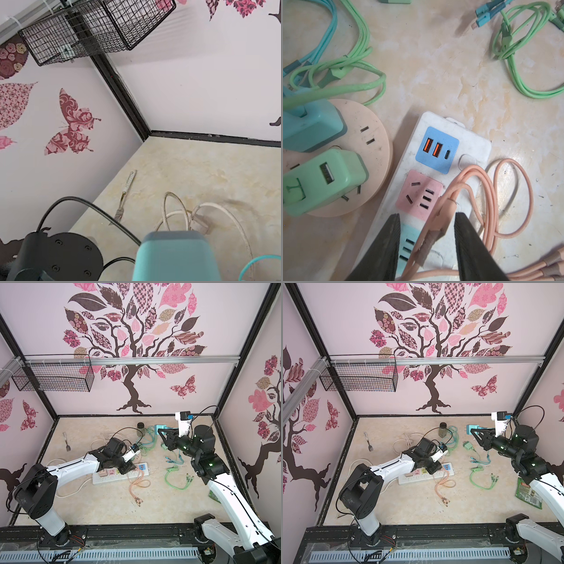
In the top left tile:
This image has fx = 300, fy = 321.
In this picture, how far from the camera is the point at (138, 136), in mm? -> 1023
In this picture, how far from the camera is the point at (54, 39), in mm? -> 793
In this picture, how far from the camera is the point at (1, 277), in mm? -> 307
